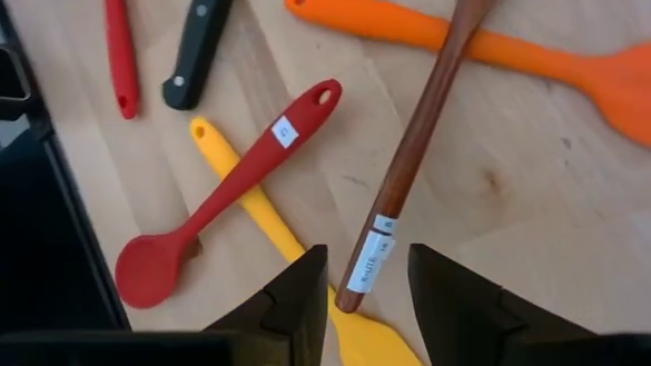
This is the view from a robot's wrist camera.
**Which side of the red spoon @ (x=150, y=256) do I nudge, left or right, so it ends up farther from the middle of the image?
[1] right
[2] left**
1

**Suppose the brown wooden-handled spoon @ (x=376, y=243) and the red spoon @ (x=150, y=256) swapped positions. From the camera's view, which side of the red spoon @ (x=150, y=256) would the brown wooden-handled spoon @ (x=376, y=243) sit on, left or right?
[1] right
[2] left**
2

